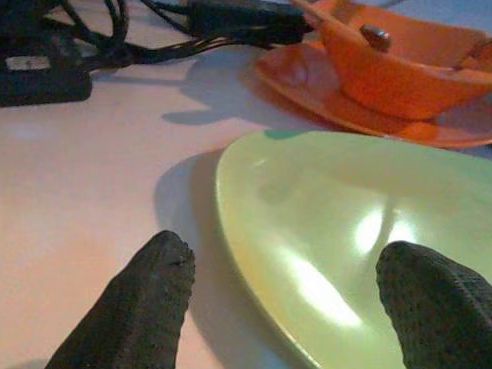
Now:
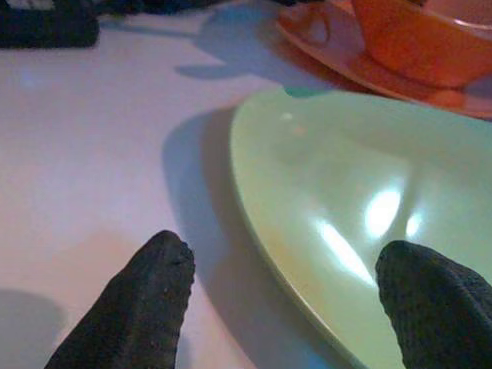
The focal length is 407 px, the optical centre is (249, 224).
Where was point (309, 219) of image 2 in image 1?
[291, 254]
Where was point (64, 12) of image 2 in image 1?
[58, 70]
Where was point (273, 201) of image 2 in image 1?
[257, 239]
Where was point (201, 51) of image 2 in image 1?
[187, 98]
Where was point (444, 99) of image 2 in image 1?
[416, 131]
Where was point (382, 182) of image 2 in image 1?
[359, 214]
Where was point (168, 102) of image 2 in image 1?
[157, 149]
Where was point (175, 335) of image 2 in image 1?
on the gripper
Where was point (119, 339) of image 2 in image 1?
on the gripper
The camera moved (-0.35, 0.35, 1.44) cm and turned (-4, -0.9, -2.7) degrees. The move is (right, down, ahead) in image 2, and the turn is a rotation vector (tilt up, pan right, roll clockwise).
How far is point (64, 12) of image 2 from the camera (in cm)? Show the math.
Match in image 1: (58, 70)
Lens distortion: small
Without the rotation = (58, 70) rotated by (4, 0.9, 2.7) degrees = (68, 29)
Disparity in y = 29 - 12 = 17 px
Pixels from centre = 29 - 224 = -195 px
Depth = (focal length × move down - pixels from centre × move ahead) / disparity = (407 × 0.35 - (-195) × 1.44) / 17 = (142.45 - (-280.8)) / 17 = 423.25 / 17 = 24.9 cm
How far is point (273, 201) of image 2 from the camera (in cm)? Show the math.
Match in image 1: (257, 239)
Lens distortion: small
Without the rotation = (257, 239) rotated by (4, 0.9, 2.7) degrees = (263, 211)
Disparity in x = 263 - 273 = -10 px
Pixels from centre = 263 - 249 = 14 px
Depth = (focal length × move right - pixels from centre × move ahead) / disparity = (407 × (-0.35) - 14 × 1.44) / (-10) = (-142.45 - 20.16) / (-10) = -162.61 / (-10) = 16.3 cm
